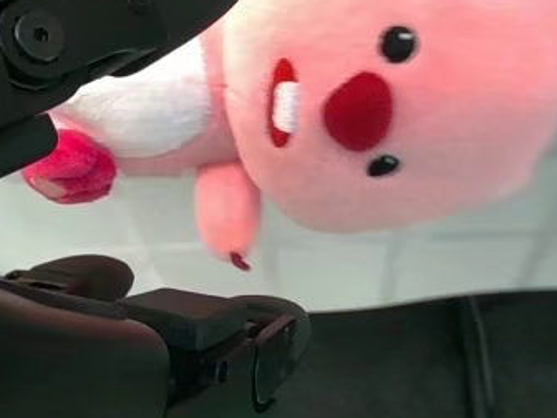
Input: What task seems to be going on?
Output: Reaching to grasp a plush toy
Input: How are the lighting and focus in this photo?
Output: The scene is brightly lit, and the image is a little soft.
Input: Camera distance of the point at <164, 216> in mm?
Output: I'd estimate 410 millimetres.
Input: Work out which of the point at <431, 153> and the point at <537, 264> is closer to the camera.
Output: The point at <431, 153> is nearer.
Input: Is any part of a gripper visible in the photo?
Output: Yes, dark gripper jaws are visible on the left side.
